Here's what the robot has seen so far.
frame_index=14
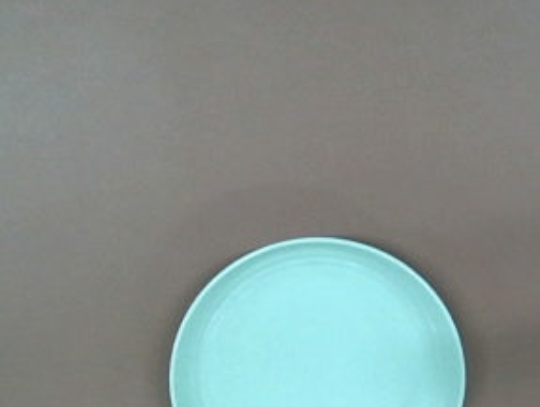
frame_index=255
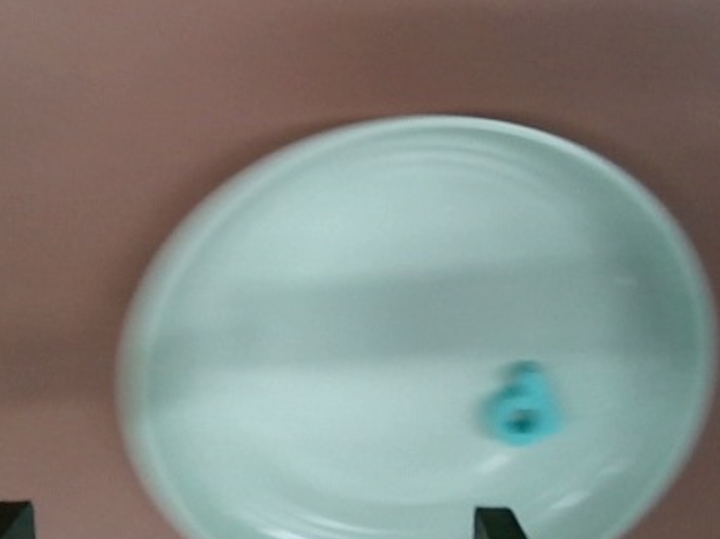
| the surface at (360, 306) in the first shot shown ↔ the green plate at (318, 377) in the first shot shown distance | 5.9 centimetres |
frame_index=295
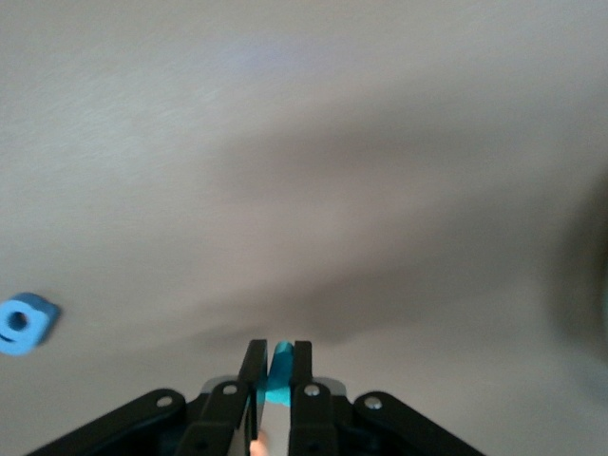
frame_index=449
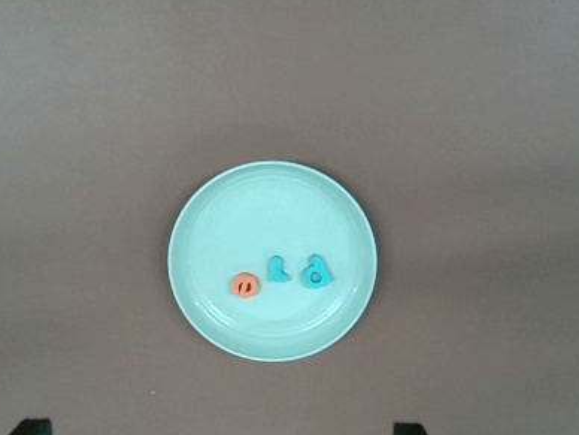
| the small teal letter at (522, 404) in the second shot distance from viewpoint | 28.7 centimetres |
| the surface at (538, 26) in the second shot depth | 24.0 centimetres |
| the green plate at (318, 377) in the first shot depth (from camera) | 49.8 centimetres |
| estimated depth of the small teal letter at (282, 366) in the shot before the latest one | 14.8 centimetres |
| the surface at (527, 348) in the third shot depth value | 20.8 centimetres |
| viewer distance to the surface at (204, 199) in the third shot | 18.0 centimetres |
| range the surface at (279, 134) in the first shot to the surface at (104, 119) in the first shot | 11.4 centimetres |
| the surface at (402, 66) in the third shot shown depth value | 16.6 centimetres |
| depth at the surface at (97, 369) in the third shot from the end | 27.7 centimetres |
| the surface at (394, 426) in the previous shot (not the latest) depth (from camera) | 9.9 centimetres |
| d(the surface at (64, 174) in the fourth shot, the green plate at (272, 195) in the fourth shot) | 20.3 centimetres |
